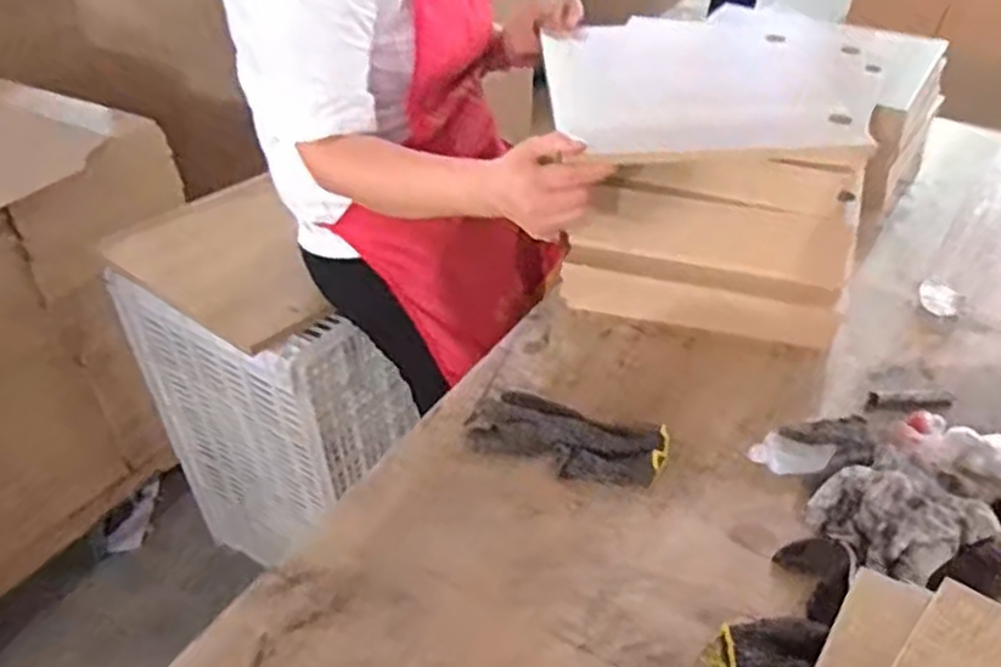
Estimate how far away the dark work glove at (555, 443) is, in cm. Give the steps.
Endpoints: (469, 417), (662, 468)
Physical size ≈ 19.1 cm
Apparent size = √((662 - 469)² + (468 - 417)²) = 200 px
Focal length ≈ 800 px
Distance from the camera = focal length × physical size / apparent size = 800 × 19.1 / 200 = 76.4 cm
